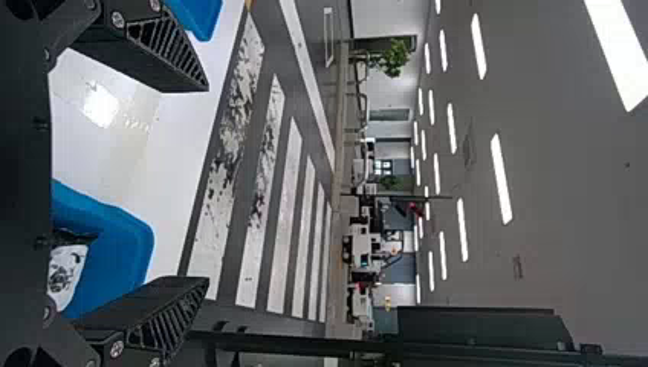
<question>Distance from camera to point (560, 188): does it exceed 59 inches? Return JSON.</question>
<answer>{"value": true}</answer>
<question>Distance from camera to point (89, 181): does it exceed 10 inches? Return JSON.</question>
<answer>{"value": true}</answer>
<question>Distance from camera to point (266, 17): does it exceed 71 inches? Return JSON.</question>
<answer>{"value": true}</answer>
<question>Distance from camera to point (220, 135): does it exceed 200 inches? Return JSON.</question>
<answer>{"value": false}</answer>
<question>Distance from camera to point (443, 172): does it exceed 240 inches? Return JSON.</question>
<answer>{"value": true}</answer>
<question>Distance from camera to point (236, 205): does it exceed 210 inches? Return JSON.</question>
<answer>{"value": false}</answer>
